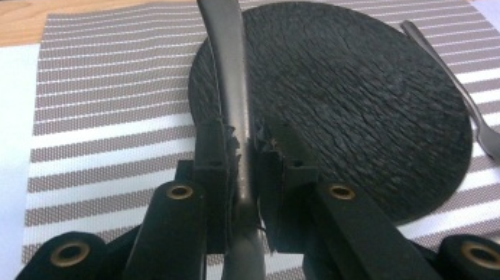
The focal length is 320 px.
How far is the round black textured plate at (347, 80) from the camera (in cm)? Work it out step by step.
Actual size ≈ 20.4 cm
Edges: (252, 10), (457, 185)
Size in pixels = √((457 - 252)² + (185 - 10)²) = 270 px
Distance = focal length × actual size / size in pixels = 320 × 20.4 / 270 = 24.2 cm
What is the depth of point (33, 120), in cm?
23.5
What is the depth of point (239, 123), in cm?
10.2
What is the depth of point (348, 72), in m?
0.265
